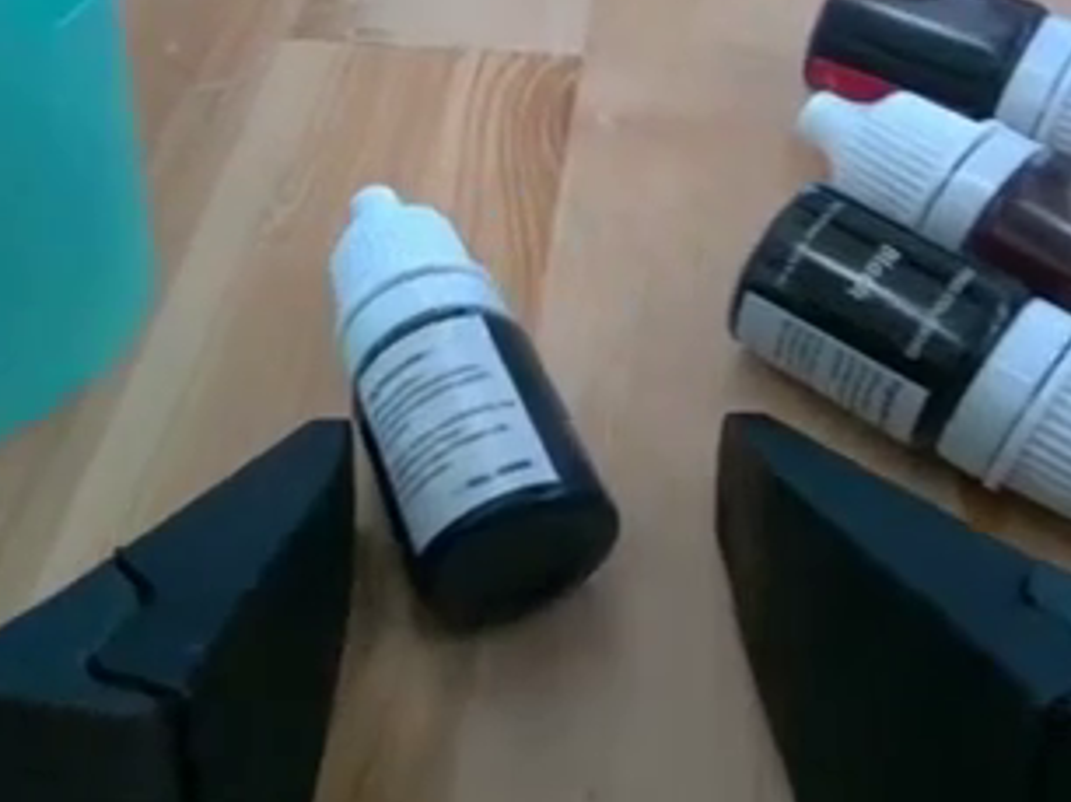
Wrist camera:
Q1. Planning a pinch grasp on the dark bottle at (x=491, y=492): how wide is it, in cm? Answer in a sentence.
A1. The width across the dark bottle at (x=491, y=492) works out to 1.8cm.

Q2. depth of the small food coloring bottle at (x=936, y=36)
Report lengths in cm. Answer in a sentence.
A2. The distance from the camera to the small food coloring bottle at (x=936, y=36) is 13.3cm.

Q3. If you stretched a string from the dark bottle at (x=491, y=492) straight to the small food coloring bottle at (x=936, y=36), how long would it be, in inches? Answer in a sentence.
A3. As the crow flies, the dark bottle at (x=491, y=492) to the small food coloring bottle at (x=936, y=36) is 3.2in.

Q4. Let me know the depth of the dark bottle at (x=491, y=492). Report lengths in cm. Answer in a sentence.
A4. The dark bottle at (x=491, y=492) has a depth from the camera of 9.4cm.

